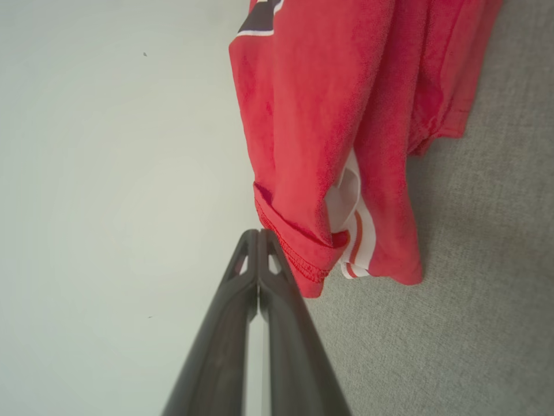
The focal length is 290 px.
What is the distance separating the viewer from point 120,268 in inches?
23.50

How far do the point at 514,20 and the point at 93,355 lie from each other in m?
0.88

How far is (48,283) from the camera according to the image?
57.1 cm

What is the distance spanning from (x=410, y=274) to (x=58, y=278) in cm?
68.3

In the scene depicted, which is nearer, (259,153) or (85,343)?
(259,153)

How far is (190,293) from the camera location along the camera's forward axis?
66.2 centimetres

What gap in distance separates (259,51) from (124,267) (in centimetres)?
56.9

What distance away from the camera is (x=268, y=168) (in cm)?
21.1

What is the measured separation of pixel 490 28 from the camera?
0.13 m

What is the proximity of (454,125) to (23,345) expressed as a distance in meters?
0.88

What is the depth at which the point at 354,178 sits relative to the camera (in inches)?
6.08

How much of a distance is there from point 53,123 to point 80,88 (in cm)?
8.1

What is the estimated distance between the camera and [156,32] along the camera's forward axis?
1.557ft

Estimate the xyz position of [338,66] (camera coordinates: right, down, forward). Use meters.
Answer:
(0.027, -0.062, 0.125)

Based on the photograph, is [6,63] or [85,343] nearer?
[6,63]

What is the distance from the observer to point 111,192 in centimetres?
54.1

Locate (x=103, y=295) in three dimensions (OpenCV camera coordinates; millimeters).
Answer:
(-383, 193, 608)

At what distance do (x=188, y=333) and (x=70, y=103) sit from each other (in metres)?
0.56

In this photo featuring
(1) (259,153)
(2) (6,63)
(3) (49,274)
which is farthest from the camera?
(3) (49,274)

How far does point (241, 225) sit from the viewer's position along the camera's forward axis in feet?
2.09

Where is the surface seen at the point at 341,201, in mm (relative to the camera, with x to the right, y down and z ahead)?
(35, -4, 158)

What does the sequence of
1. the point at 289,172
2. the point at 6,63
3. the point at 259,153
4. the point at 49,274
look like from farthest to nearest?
the point at 49,274 > the point at 6,63 > the point at 259,153 > the point at 289,172

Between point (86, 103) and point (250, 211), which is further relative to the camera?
point (250, 211)
